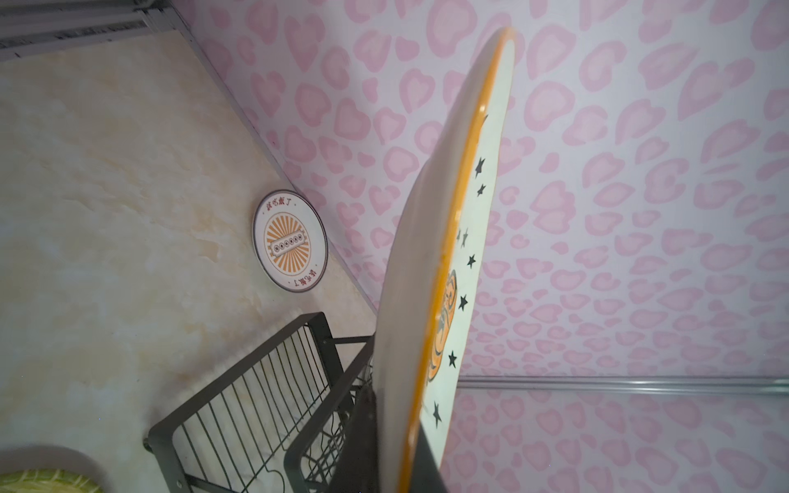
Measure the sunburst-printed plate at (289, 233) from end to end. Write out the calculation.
Actual span ≈ 19.7 cm
Opposite edges: (267, 195), (313, 286)
Span in the image = √((313 − 267)² + (286 − 195)²) = 102 px
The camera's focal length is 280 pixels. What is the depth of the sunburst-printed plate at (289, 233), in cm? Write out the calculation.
Depth = focal length × actual span ÷ span in the image = 280 × 19.7 ÷ 102 = 54.1 cm
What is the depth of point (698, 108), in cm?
41.3
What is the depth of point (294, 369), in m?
0.53
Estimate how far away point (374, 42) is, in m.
0.44
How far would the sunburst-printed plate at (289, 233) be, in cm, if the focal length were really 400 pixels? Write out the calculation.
Depth = focal length × actual span ÷ span in the image = 400 × 19.7 ÷ 102 = 77.3 cm
